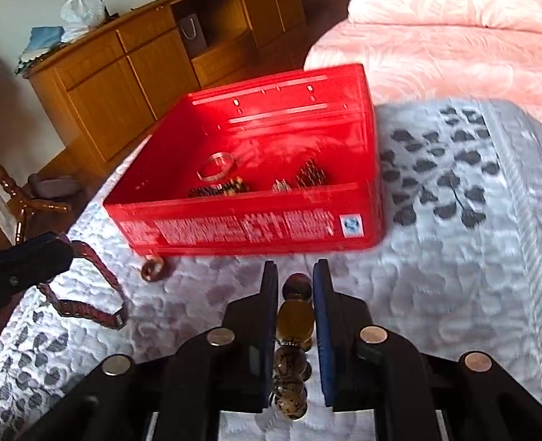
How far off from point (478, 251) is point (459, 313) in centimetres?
5.7

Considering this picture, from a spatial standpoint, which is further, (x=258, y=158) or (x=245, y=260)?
(x=258, y=158)

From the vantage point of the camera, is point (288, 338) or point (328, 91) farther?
point (328, 91)

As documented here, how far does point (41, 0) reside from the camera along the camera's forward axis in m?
1.339

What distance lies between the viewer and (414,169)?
315mm

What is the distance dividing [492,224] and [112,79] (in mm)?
1729

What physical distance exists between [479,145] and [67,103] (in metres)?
1.652

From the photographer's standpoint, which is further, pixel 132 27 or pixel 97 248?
pixel 132 27

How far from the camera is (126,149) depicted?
65.53 inches

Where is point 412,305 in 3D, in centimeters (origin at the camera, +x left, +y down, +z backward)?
(-9.7, 6.2, -22.1)

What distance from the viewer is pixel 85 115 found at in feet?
4.676

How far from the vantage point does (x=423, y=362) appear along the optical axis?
7.0 centimetres

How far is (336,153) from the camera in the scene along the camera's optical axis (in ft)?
1.211

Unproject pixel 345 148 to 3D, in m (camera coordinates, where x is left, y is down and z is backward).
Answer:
(-0.083, -0.080, -0.370)

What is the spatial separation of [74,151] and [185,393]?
6.668 feet

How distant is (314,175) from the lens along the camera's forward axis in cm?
33.4

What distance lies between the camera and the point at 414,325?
8.26 inches

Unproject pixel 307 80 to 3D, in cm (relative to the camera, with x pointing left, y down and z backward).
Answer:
(-4.5, -17.5, -40.3)

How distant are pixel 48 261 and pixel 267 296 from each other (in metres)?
0.133

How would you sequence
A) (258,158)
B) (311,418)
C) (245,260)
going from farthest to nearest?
(258,158)
(245,260)
(311,418)

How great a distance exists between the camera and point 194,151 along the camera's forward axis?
45.5cm

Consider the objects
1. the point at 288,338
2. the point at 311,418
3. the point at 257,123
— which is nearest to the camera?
the point at 288,338
